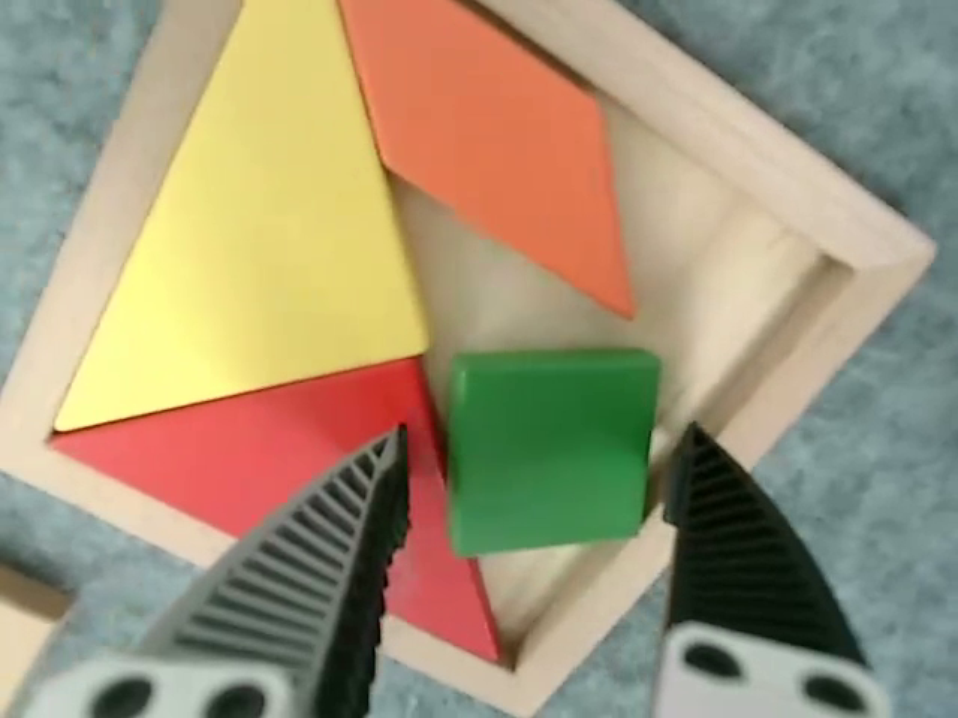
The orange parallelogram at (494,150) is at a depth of 10.4 centimetres.
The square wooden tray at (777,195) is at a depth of 10.8 centimetres.
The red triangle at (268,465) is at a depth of 12.3 centimetres.
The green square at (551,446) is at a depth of 11.8 centimetres.
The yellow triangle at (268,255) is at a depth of 11.0 centimetres.
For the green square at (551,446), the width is 3.6 centimetres.
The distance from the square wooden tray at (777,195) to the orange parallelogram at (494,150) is 4.6 centimetres.
